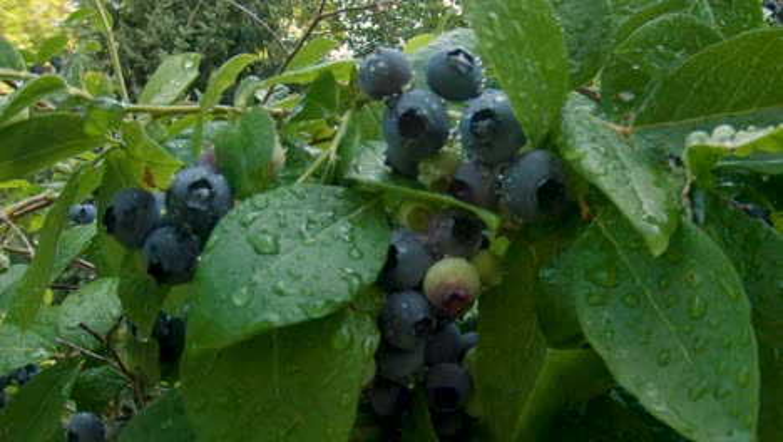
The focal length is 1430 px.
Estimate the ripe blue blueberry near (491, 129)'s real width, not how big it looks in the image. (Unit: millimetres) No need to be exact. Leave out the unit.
15
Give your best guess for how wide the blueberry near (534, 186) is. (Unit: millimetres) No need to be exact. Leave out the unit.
14
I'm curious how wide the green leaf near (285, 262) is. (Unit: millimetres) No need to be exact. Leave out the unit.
26
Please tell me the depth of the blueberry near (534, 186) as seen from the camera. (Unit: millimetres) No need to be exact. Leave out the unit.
279
